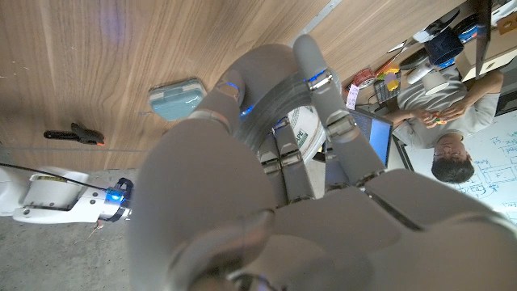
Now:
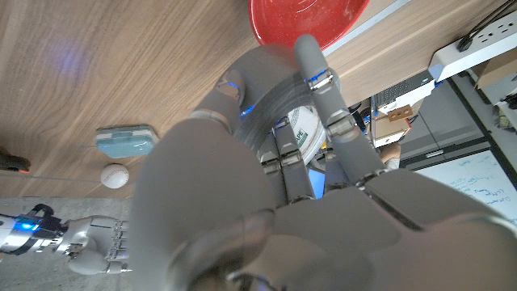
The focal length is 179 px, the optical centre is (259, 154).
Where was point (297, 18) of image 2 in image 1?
out of view
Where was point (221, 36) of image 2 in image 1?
out of view
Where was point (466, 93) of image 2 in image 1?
out of view
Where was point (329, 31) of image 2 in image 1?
out of view
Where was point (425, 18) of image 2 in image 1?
out of view
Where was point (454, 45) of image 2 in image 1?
out of view
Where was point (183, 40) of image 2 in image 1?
out of view
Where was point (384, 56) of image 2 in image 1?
out of view
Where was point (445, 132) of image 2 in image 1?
out of view
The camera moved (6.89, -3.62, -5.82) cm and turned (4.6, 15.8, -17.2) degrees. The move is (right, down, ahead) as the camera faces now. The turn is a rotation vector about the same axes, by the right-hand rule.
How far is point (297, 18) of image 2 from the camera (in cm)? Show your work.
Match in image 1: out of view, so can't triangulate
Depth by eye: about 27.7 cm
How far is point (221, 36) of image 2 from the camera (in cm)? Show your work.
Match in image 1: out of view, so can't triangulate
Depth by eye: about 29.3 cm
